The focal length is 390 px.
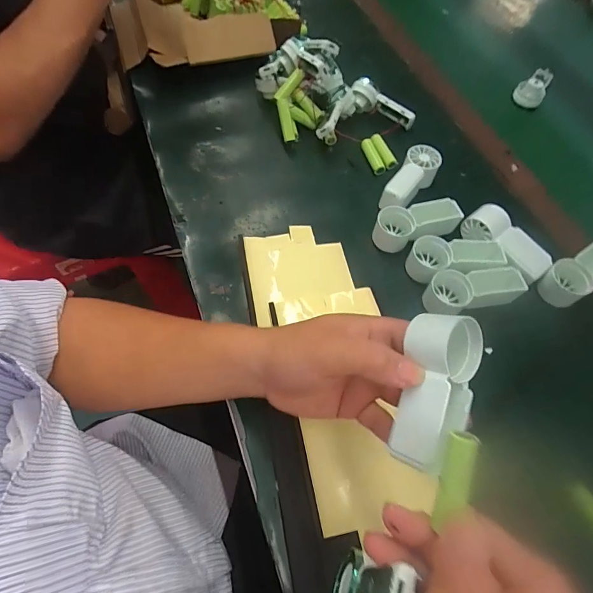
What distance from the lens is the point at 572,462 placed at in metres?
0.356

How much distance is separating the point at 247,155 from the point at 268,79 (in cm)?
11.2

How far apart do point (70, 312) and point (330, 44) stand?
0.419m

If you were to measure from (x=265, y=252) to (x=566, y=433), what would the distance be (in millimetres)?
339

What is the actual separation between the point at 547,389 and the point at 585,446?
5.7cm

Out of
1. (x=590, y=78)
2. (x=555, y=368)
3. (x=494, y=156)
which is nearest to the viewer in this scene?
(x=555, y=368)

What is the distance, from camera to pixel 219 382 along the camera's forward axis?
0.294 m

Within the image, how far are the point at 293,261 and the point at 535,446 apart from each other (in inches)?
11.50

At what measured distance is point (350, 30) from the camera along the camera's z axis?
0.645 m

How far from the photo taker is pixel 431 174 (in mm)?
453

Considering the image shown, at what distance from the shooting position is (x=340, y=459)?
315 mm

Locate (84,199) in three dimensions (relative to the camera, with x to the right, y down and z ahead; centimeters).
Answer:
(-32.2, -14.8, 59.6)

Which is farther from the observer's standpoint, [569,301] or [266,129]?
[266,129]

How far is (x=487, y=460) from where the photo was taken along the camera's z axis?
370 mm

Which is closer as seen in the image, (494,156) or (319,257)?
(319,257)

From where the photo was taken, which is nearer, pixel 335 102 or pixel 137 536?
pixel 137 536

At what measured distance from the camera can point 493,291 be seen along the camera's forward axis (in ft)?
1.223

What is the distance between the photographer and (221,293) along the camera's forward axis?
39.4 cm

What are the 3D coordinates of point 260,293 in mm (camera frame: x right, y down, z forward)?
(-35, -3, 383)

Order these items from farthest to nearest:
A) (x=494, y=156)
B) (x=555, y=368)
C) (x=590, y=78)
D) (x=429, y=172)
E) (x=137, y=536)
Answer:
(x=590, y=78)
(x=494, y=156)
(x=429, y=172)
(x=555, y=368)
(x=137, y=536)

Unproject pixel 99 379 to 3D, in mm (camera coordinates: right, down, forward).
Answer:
(-150, 63, 297)

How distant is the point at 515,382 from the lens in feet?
1.291

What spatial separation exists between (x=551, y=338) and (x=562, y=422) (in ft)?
0.267
